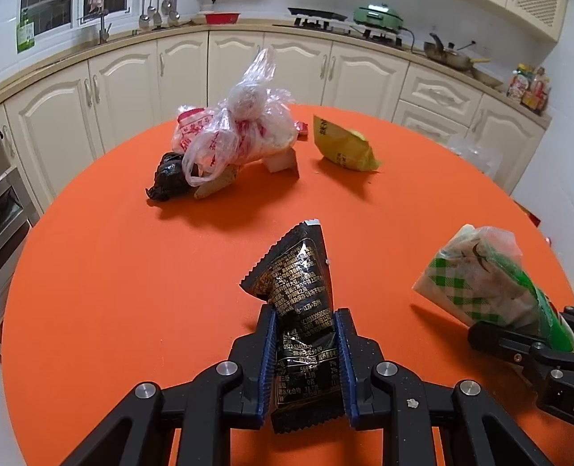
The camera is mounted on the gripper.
Q: pixel [162, 119] further than 100 inches from cam
A: no
Q: I'd like the distance from the camera to pixel [129, 180]. (Unit: inches) Just the number.
A: 10.2
Q: Could you estimate how far pixel [398, 80] is from the camera (inches)? Just the number.
A: 50.8
Q: Need depth of pixel [406, 95] from the camera. (Unit: inches) Just the number.
A: 52.1
Q: Does pixel [428, 325] lie beyond 9 inches of the camera?
A: no
Q: distance camera pixel [146, 373]
(Unit: inches) Just the number.
A: 5.1
Q: Distance, pixel [162, 119] to pixel [406, 95] (inches)? Just the number.
A: 54.3
Q: What's the length of the vector from pixel [428, 325] to pixel [146, 373] (inches)? Just the number.
A: 7.0
